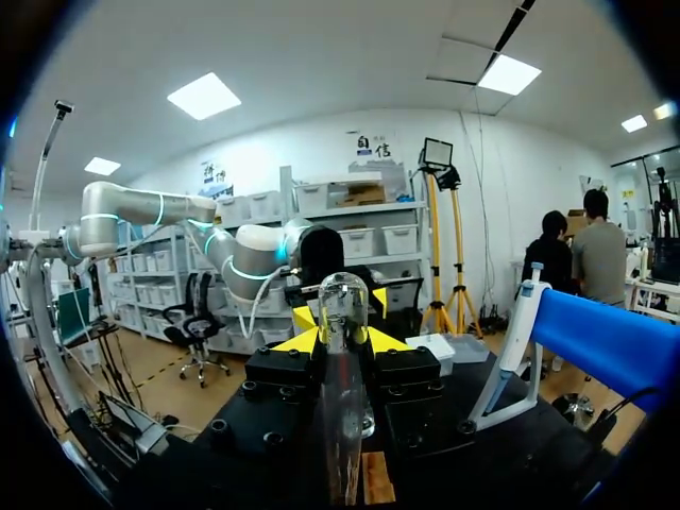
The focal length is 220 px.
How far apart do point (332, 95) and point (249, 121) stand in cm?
103.9

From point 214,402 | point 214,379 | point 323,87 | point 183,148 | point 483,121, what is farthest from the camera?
point 183,148

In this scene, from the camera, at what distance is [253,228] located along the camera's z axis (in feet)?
1.469

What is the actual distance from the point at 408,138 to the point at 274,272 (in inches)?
93.00

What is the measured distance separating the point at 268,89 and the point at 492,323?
3.438m

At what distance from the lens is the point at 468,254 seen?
7.166 feet

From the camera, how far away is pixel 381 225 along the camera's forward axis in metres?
2.211

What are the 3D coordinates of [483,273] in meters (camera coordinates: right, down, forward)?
(1.570, 0.276, 2.169)

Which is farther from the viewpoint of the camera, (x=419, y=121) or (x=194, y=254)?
(x=419, y=121)

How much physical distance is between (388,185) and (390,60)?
4.237ft

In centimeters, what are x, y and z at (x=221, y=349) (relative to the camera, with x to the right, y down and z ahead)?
(-129.6, 105.3, 193.8)

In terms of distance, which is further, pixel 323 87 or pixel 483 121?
pixel 483 121

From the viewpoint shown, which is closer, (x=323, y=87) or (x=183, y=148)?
(x=323, y=87)

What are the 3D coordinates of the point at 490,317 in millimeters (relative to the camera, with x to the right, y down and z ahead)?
(1710, 799, 2141)

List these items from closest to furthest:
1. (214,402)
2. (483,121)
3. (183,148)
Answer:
(214,402), (483,121), (183,148)

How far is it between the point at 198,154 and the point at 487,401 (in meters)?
3.525

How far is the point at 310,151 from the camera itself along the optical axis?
2309 millimetres

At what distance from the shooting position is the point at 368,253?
1.800 meters

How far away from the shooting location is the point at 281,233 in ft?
1.616

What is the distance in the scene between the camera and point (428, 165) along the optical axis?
152.6 cm

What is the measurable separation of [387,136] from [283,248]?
88.53 inches

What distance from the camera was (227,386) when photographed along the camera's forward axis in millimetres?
1424

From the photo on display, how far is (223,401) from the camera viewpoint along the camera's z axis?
1.217m
